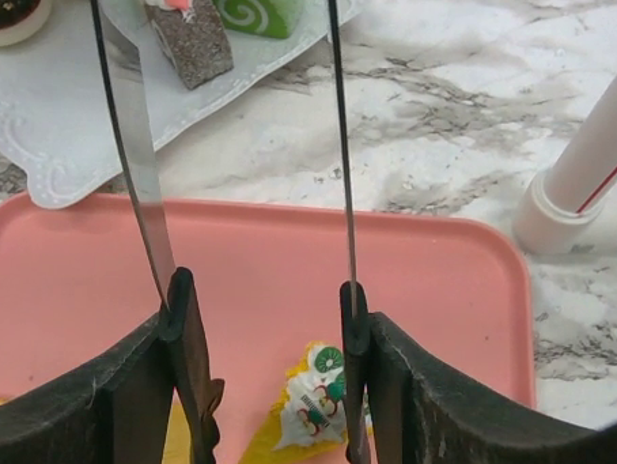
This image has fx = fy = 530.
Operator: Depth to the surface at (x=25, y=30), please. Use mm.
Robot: roughly 360 millimetres
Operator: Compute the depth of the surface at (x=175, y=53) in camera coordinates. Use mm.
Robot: roughly 324 millimetres
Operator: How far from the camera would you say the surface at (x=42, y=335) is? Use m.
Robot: roughly 0.283 metres
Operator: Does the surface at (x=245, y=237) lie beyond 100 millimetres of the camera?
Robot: yes
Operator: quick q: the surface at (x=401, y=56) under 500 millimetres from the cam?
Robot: yes
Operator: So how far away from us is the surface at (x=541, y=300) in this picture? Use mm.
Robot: roughly 281 millimetres
